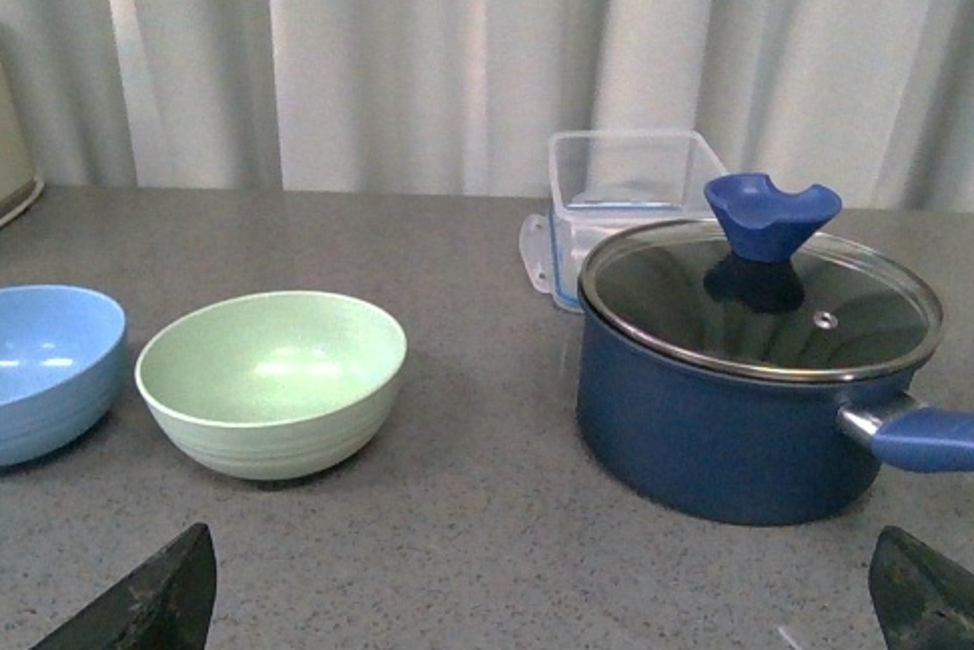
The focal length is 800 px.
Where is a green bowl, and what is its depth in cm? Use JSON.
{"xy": [267, 386], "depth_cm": 45.9}
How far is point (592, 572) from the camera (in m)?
0.351
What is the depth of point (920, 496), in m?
0.395
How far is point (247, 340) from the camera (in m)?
0.458
